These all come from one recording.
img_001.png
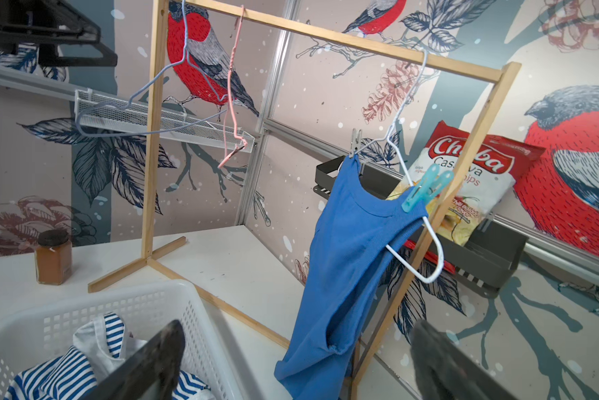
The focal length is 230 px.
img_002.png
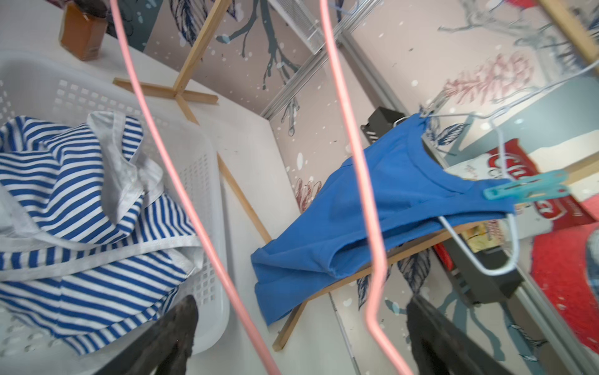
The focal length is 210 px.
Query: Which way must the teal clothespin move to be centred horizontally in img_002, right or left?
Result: left
